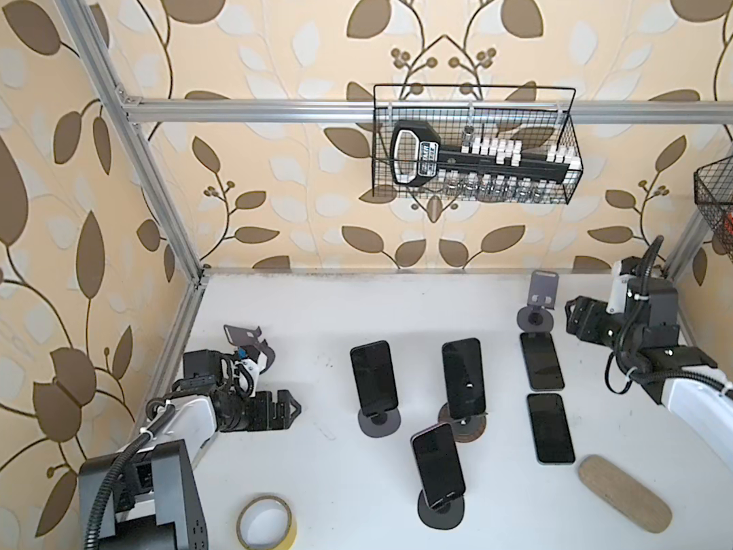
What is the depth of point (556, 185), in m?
0.87
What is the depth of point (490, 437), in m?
0.96
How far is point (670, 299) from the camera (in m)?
0.65
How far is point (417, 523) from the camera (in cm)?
85.7
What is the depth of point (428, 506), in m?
0.81
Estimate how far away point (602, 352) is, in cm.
107.8
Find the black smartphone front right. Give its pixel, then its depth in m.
(543, 363), 1.058 m
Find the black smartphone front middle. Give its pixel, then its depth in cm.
(437, 459), 78.9 cm
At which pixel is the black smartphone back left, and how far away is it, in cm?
(378, 379), 91.1 cm
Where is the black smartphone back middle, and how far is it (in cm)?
(460, 357), 88.0 cm
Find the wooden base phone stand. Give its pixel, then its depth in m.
(468, 430), 0.964 m
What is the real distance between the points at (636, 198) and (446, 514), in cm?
78.2
